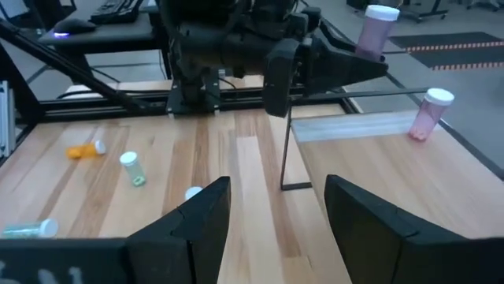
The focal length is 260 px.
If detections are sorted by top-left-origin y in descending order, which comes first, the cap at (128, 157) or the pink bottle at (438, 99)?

the cap

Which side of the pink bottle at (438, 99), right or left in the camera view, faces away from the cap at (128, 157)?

right

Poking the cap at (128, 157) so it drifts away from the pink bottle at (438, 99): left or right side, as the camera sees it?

right

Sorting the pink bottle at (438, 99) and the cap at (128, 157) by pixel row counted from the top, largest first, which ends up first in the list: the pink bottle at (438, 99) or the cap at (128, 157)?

the cap

